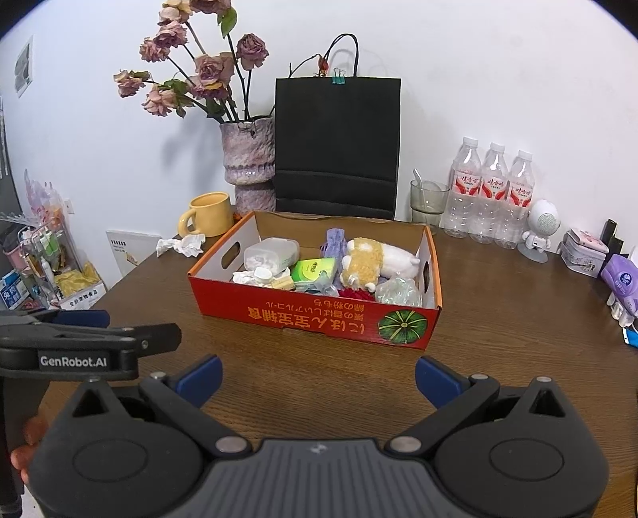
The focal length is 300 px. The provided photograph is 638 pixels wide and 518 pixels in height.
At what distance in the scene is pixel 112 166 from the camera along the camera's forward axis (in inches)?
34.92

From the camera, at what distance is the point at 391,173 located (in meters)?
0.52

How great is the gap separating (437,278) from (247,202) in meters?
0.48

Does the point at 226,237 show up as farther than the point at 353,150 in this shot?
No

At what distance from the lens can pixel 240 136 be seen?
56.0 centimetres

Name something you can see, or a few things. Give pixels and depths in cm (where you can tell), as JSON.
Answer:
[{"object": "clear plastic tub", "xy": [271, 253]}, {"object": "red cardboard box", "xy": [311, 317], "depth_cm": 36.5}, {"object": "plush toy", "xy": [365, 261], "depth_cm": 42.4}, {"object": "green packet", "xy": [313, 269], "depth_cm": 45.1}, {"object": "crumpled white tissue", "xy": [182, 245], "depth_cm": 57.9}]

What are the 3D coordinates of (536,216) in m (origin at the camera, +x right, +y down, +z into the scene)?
(0.463, -0.153, 0.501)

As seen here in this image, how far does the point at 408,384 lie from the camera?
320 millimetres

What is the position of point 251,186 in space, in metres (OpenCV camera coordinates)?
(-0.159, -0.232, 0.644)

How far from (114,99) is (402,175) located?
3.342 feet

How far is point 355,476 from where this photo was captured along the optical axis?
0.05 m

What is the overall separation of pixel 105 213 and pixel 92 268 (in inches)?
20.48

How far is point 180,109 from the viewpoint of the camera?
49.7 cm

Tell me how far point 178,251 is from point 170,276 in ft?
0.28

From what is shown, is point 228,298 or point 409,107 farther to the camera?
point 409,107

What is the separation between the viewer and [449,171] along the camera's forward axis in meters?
0.58

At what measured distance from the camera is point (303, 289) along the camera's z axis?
1.393ft

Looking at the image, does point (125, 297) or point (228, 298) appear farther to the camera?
point (125, 297)
